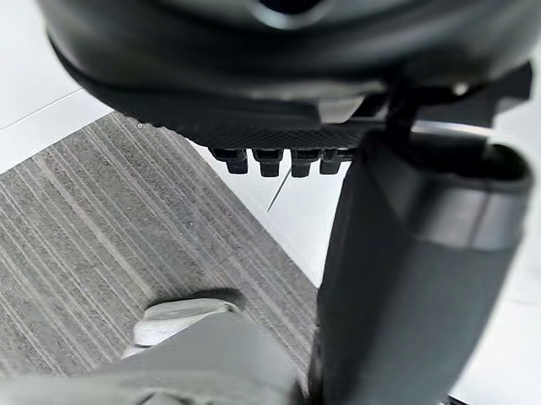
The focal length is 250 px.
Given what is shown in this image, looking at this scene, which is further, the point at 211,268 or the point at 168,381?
the point at 211,268

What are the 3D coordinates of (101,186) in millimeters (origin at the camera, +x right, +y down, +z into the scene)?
(-384, -60, 531)

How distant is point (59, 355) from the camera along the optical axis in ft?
1.51

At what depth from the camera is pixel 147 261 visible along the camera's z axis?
52.2cm

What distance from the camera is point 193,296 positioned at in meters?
0.53

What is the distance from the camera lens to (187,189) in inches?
22.37

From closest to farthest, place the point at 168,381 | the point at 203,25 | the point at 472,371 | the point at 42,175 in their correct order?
the point at 203,25
the point at 168,381
the point at 472,371
the point at 42,175

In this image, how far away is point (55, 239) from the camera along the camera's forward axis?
497mm

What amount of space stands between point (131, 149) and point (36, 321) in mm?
382

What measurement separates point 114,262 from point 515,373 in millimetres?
623

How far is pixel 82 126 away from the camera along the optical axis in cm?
54.7

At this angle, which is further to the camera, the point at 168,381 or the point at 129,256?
the point at 129,256

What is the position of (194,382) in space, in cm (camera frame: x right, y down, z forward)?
(-3.4, 6.5, 9.7)

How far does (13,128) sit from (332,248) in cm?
65.7

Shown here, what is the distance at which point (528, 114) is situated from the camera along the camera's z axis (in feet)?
0.40

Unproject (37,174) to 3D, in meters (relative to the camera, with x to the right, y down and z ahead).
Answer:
(-0.504, -0.085, 0.511)

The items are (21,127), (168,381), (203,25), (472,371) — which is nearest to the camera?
(203,25)

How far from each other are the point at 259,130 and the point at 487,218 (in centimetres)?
4.8

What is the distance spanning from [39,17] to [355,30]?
540mm

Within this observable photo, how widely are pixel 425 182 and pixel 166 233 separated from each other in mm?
573

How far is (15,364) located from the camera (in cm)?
44.1

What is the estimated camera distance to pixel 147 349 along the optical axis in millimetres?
163

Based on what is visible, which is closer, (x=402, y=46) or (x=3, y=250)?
(x=402, y=46)
